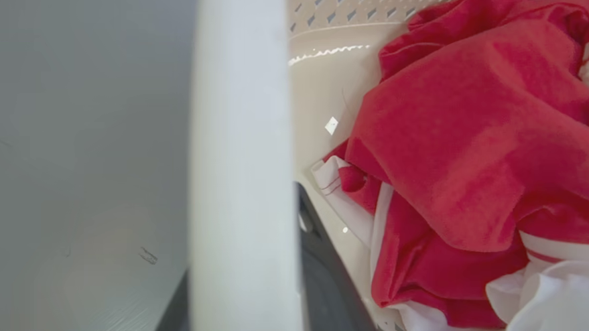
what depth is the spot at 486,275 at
18.7 cm

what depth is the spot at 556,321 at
15.3 cm

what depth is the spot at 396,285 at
19.9 cm

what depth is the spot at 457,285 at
18.9 cm

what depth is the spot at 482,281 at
18.6 cm

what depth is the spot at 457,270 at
18.8 cm

